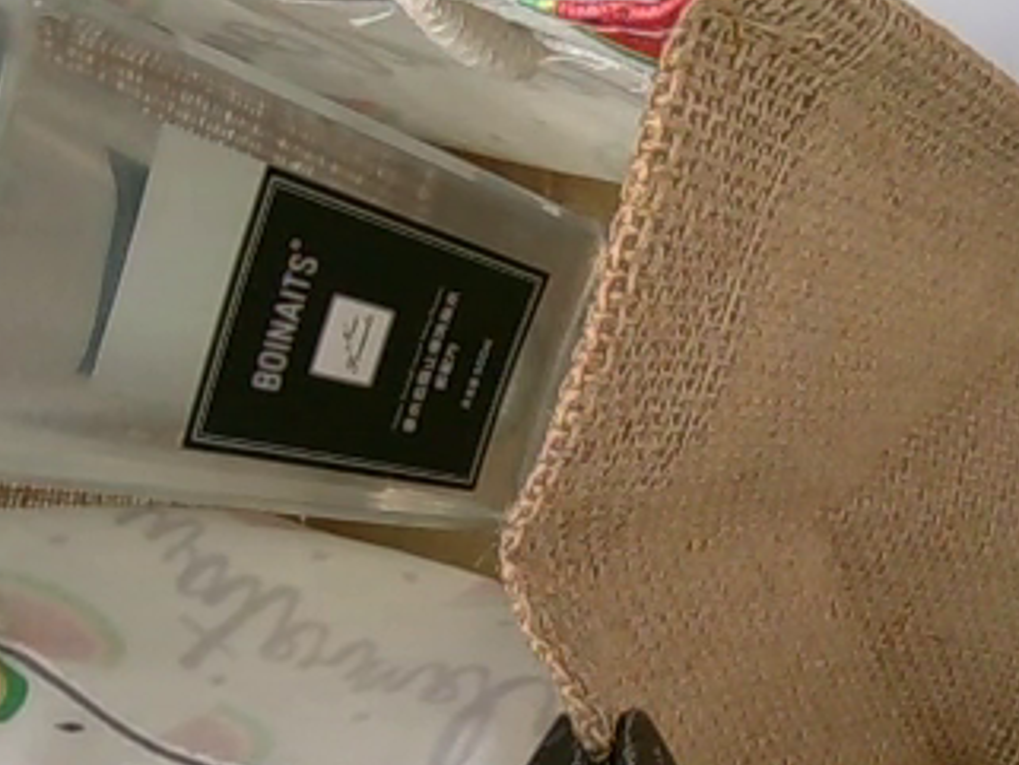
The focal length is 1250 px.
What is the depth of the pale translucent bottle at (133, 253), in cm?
19.6
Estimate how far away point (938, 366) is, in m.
0.192
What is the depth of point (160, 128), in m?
0.187
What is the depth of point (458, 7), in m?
0.130
